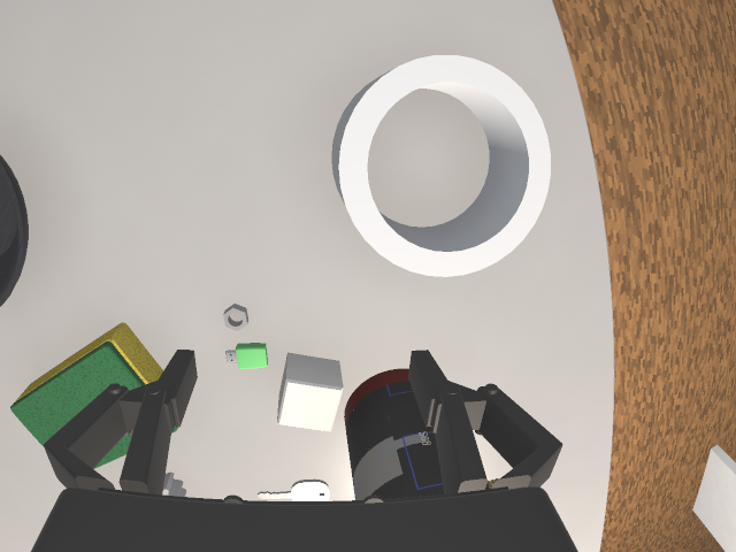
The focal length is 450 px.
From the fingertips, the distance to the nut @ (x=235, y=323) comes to 3.5 in.
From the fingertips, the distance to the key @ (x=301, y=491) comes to 6.9 in.
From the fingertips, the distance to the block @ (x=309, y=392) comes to 2.7 in.
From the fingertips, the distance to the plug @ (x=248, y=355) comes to 3.5 in.
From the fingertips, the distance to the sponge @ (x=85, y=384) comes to 5.7 in.
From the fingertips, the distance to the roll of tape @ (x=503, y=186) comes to 5.3 in.
